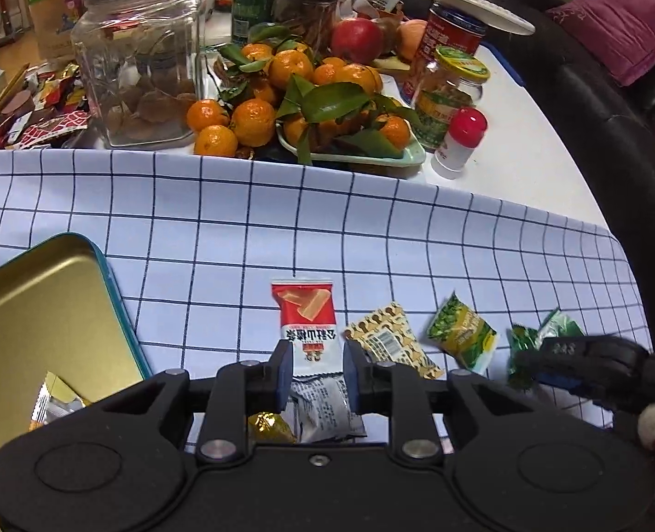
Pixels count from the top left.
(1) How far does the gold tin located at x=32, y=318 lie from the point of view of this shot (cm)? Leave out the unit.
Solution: 20.9
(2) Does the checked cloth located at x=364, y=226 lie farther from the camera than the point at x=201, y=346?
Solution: yes
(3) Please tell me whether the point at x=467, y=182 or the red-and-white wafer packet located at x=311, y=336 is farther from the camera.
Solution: point at x=467, y=182
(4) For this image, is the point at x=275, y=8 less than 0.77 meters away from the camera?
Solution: yes
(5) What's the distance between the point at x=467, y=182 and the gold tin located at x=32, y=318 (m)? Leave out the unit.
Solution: 0.480
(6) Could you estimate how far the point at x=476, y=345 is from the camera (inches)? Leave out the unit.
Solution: 10.0
